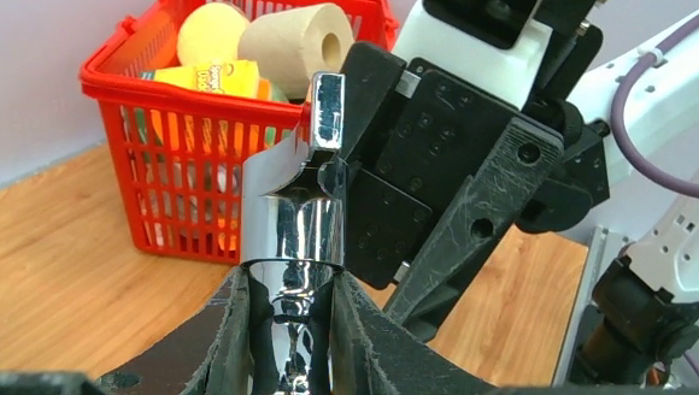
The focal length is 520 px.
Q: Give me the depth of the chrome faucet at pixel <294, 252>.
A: ~12.3 centimetres.
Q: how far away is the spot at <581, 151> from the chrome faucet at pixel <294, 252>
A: ~24.1 centimetres.
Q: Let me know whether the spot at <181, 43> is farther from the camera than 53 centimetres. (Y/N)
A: Y.
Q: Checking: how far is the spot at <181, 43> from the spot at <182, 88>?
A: ~31.1 centimetres.
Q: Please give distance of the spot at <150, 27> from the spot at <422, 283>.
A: ~55.5 centimetres.
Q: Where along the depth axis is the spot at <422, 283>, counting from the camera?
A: ~18.9 centimetres.
